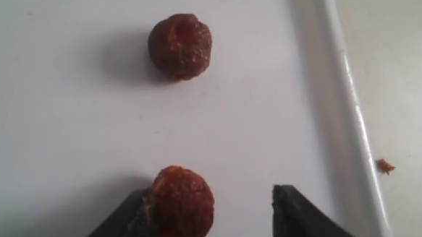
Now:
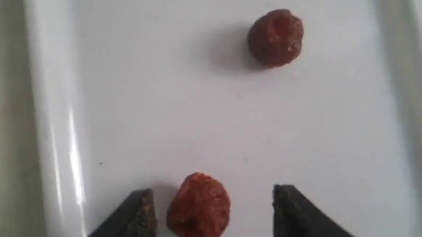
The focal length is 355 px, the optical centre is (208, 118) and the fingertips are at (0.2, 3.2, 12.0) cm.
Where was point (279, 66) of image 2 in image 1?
[187, 80]
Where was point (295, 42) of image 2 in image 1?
[202, 53]
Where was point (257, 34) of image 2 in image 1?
[157, 40]
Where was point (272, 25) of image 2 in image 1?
[174, 31]
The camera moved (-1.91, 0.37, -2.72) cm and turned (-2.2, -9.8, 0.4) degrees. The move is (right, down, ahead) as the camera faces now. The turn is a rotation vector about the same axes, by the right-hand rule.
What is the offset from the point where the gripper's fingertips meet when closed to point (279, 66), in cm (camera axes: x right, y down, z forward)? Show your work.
Same point in image 1: (187, 80)
Lens distortion: small
Corrected for the turn = (187, 80) rotated by (2.2, 9.8, -0.4) degrees = (248, 66)
Disparity in x = 248 - 279 = -31 px
Pixels from centre = 248 - 208 = 40 px
Depth = (focal length × move right - pixels from centre × move ahead) / disparity = (355 × (-1.91) - 40 × (-2.72)) / (-31) = (-678.05 - (-108.8)) / (-31) = -569.25 / (-31) = 18.4 cm
Right of the camera = (x - centre x) × depth / focal length = (279 - 208) × 18.4 / 355 = 3.7 cm
Down from the camera = (y - centre y) × depth / focal length = (66 - 118) × 18.4 / 355 = -2.7 cm
Offset = (right, down, depth) - fingertips = (3.7, -2.7, 18.4) - (0.2, 3.2, 12.0) = (3.5, -5.9, 6.4) cm
Between the fingers? no
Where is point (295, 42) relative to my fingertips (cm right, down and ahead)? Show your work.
Same point in image 1: (202, 53)
Lens distortion: small
Corrected for the turn = (202, 53) rotated by (2.2, 9.8, -0.4) degrees = (263, 38)
Disparity in x = 263 - 295 = -32 px
Pixels from centre = 263 - 208 = 55 px
Depth = (focal length × move right - pixels from centre × move ahead) / disparity = (355 × (-1.91) - 55 × (-2.72)) / (-32) = (-678.05 - (-149.6)) / (-32) = -528.45 / (-32) = 16.5 cm
Right of the camera = (x - centre x) × depth / focal length = (295 - 208) × 16.5 / 355 = 4.0 cm
Down from the camera = (y - centre y) × depth / focal length = (42 - 118) × 16.5 / 355 = -3.5 cm
Offset = (right, down, depth) - fingertips = (4.0, -3.5, 16.5) - (0.2, 3.2, 12.0) = (3.8, -6.7, 4.5) cm
Between the fingers? no
